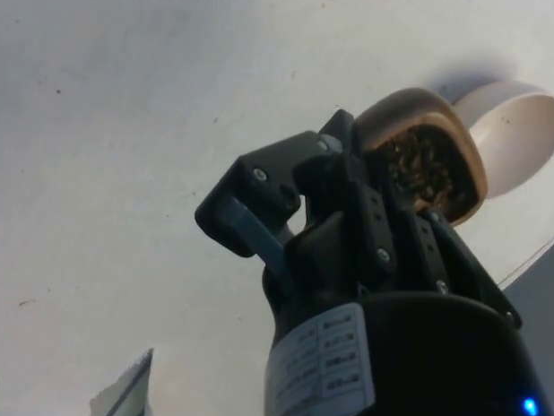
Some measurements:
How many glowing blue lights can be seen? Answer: One
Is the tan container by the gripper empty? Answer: No, it has dark bits in it
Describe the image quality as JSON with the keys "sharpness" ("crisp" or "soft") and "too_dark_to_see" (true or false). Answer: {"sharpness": "soft", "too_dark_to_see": false}
closer to camera: pixel (506, 66) or pixel (479, 258)? Answer: pixel (506, 66)
Length of the straight line joining pixel (228, 99) and the bowl @ (518, 130), in cm? Digits only. Answer: 28.4
Of pixel (158, 254) and pixel (228, 99), which has the smaller depth? Answer: pixel (228, 99)
